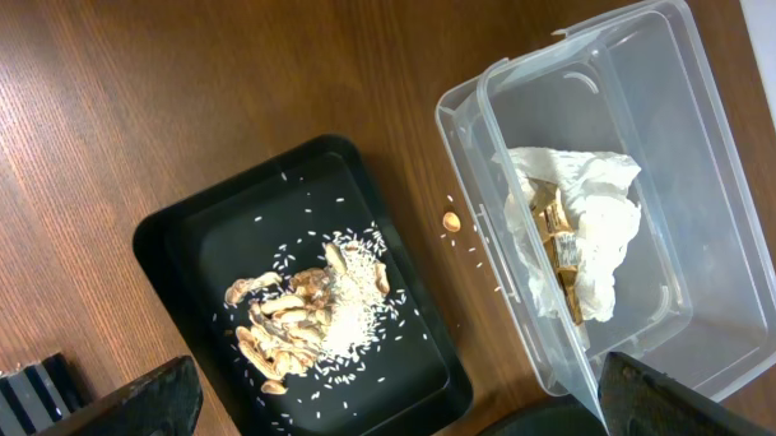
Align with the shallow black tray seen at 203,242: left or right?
left
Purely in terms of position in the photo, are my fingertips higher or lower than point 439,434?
higher
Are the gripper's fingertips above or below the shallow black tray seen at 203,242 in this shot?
below
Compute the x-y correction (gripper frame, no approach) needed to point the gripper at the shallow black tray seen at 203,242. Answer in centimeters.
left 17.2, down 9.2
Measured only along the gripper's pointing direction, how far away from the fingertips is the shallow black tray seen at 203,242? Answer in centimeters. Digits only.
24.1
